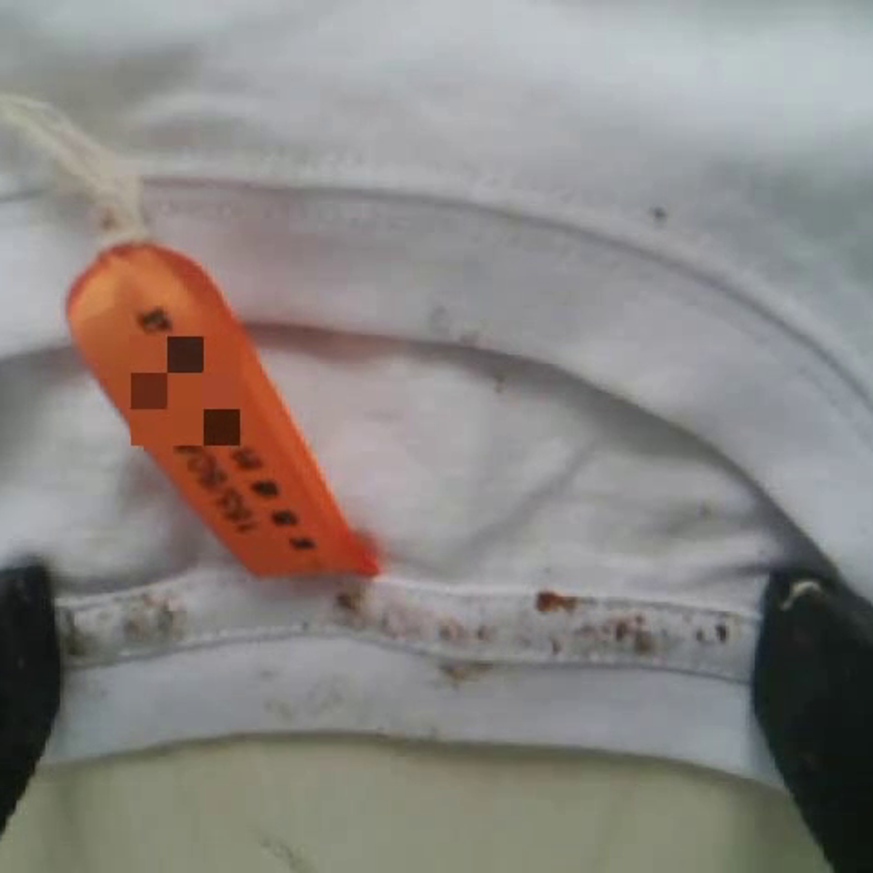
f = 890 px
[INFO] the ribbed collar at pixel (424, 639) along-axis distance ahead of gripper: 0.2 in.
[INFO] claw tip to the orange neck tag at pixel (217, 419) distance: 1.6 in.
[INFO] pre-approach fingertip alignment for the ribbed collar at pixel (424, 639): 0.1 in right; 0.2 in down.
